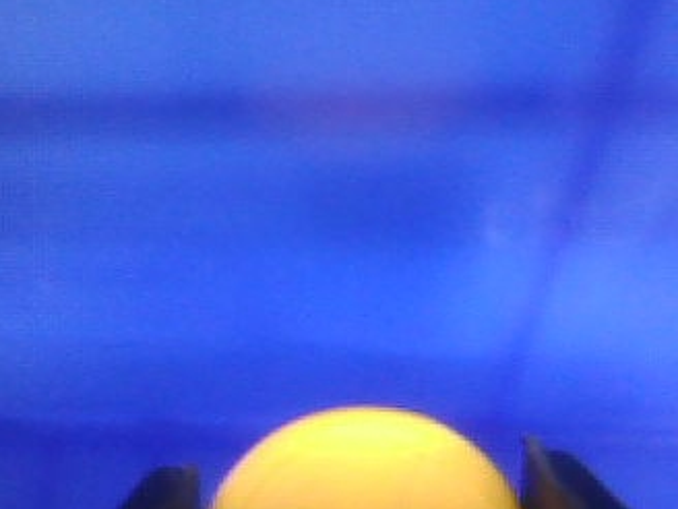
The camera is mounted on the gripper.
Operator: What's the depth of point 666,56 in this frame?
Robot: Around 0.085 meters
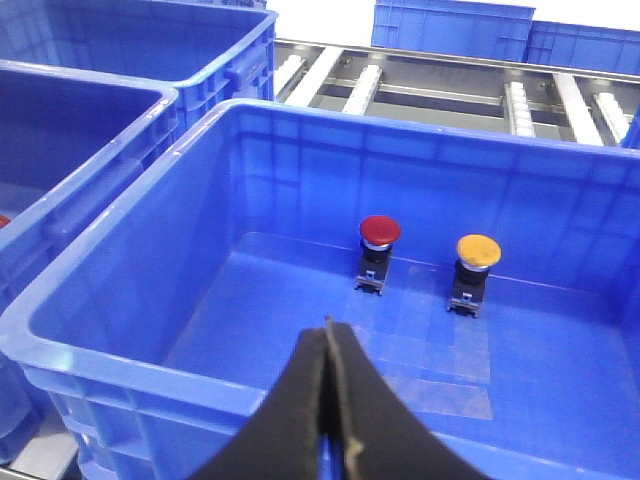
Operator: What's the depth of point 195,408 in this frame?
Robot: Around 0.226 meters
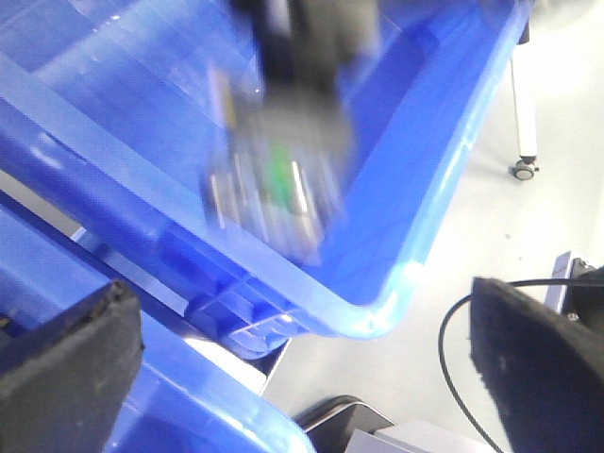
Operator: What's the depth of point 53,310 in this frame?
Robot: Around 0.173 meters
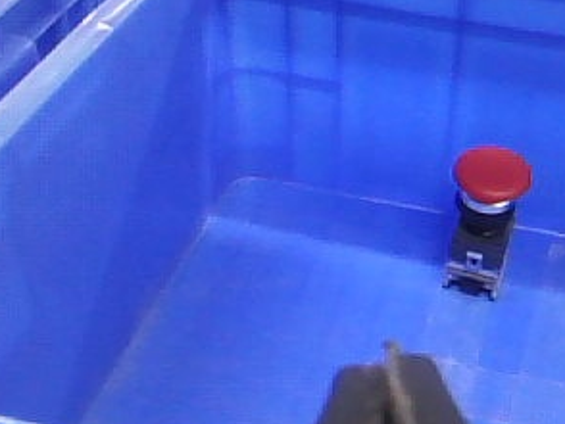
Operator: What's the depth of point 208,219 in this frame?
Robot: Around 0.525 meters
